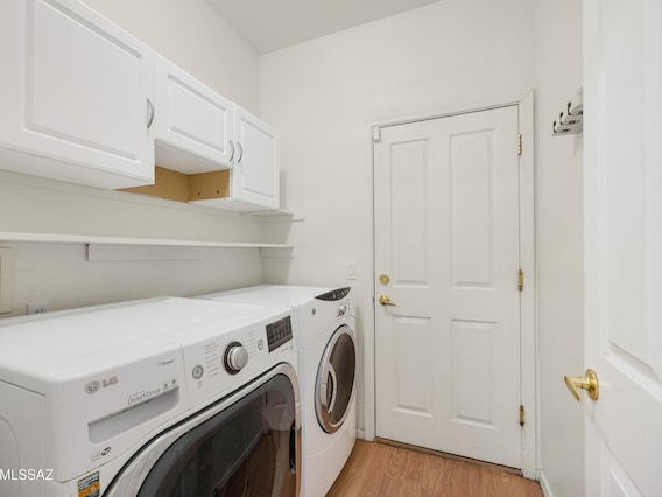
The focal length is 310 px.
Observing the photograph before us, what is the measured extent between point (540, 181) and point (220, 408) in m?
1.85

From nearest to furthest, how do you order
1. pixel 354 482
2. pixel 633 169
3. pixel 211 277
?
pixel 633 169 → pixel 354 482 → pixel 211 277

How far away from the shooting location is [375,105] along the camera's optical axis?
2.14 meters

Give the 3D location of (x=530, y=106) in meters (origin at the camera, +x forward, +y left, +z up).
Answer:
(1.75, -1.13, 0.80)

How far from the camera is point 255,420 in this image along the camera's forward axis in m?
0.96

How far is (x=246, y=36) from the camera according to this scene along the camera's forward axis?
2.29 m

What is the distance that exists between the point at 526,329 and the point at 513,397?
1.32ft

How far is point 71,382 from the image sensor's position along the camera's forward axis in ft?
1.70

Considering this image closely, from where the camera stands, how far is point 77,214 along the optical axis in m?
1.27

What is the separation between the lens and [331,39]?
7.40 feet

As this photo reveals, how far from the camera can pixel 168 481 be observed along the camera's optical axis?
0.67 meters

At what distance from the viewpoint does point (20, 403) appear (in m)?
0.55

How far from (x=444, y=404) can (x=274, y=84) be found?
103 inches

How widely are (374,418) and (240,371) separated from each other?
155 centimetres

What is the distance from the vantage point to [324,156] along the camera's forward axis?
2267 millimetres

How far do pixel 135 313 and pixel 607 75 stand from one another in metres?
1.51

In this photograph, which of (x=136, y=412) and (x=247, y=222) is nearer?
(x=136, y=412)

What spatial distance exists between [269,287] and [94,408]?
1.57 m

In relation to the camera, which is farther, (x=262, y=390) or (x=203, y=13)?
(x=203, y=13)

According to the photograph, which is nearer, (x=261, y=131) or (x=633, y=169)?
(x=633, y=169)

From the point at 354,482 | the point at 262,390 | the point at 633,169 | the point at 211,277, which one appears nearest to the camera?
the point at 633,169

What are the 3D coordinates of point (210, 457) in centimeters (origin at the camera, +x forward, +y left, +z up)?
(79, 31, -54)

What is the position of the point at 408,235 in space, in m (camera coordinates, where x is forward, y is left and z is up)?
(2.03, -0.51, 0.09)
